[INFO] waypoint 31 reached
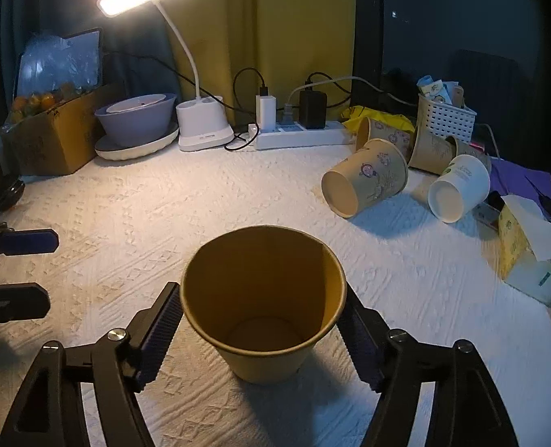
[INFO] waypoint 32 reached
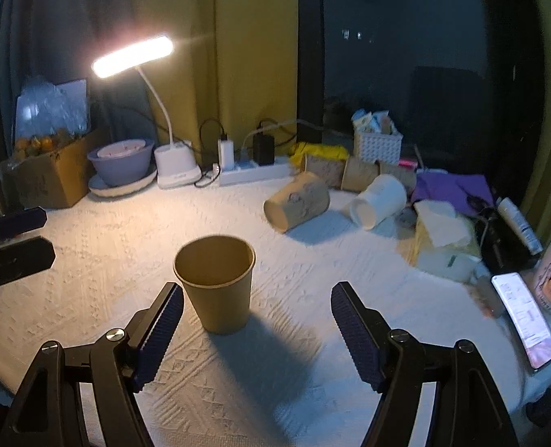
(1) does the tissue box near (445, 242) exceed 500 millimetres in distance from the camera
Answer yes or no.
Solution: no
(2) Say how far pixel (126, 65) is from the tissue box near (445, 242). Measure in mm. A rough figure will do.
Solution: 549
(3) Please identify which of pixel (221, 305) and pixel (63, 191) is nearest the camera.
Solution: pixel (221, 305)
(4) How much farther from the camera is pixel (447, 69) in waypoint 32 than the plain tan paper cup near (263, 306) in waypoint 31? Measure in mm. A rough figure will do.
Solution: 425
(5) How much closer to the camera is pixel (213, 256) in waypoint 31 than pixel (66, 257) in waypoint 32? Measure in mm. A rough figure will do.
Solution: 167
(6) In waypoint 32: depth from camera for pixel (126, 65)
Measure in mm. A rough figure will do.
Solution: 311
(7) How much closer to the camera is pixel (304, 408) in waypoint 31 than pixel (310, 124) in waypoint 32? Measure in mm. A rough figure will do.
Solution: 449
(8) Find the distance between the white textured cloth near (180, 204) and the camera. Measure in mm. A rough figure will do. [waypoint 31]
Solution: 275
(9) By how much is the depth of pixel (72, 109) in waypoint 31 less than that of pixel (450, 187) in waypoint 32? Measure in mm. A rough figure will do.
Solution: 125
